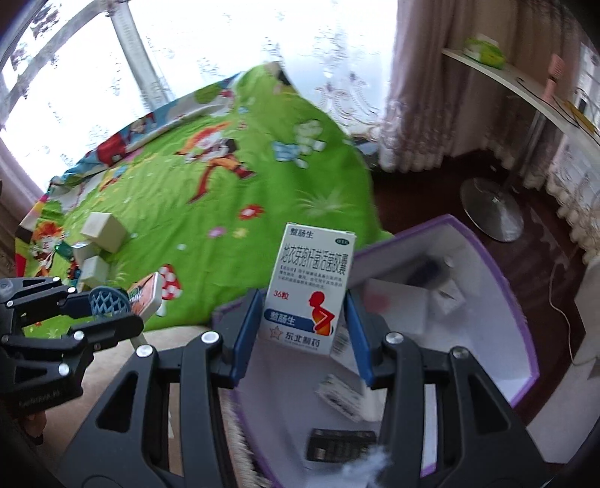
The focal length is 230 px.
In the real scene, the white medicine box at (313, 289) and the purple-rimmed box at (495, 272) are separated by 23.2cm, point to point.
Between the purple-rimmed box at (495, 272) and the white medicine box at (313, 289), the greater distance from the camera belongs to the purple-rimmed box.
A string stretched from pixel (229, 168) to pixel (465, 70) would measure 100.2cm.
Measured from the camera, pixel (277, 208) is 28.9cm away.
The range from the camera to pixel (321, 219) is 27.0cm.
